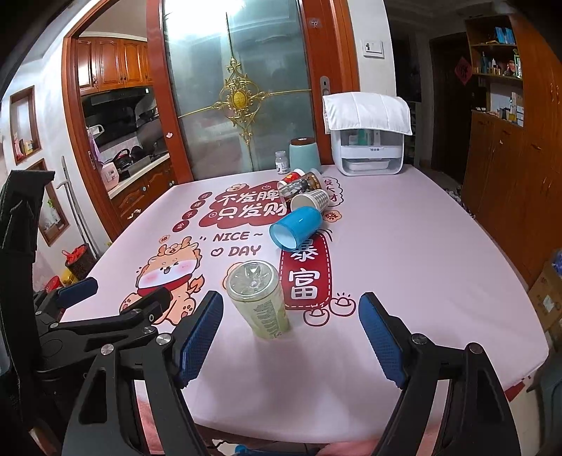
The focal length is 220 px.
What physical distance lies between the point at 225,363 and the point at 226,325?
0.07m

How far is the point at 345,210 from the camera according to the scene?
1.793 feet

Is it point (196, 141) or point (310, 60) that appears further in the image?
point (196, 141)

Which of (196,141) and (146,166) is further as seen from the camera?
(146,166)

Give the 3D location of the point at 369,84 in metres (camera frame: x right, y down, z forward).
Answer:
(0.311, -0.620, 0.647)

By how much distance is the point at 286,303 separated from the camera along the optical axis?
341 mm

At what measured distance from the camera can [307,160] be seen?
718mm

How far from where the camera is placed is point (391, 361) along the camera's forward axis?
2.89 inches

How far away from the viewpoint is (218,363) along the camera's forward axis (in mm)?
262

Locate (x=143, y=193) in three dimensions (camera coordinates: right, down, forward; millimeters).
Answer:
(-1291, -417, 1539)

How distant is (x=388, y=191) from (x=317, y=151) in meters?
0.29

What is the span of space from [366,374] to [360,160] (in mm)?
666

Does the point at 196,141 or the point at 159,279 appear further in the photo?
the point at 196,141

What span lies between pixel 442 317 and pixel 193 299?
1.440 ft

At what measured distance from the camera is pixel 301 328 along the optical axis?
0.987ft

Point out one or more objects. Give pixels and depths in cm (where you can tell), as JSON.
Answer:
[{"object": "pink printed bench", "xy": [403, 253], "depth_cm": 39.7}, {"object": "blue plastic cup", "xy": [295, 228], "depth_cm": 41.4}, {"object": "clear greenish plastic cup", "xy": [258, 298]}]

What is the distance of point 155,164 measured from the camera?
5.498ft

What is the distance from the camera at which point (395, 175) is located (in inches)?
28.13
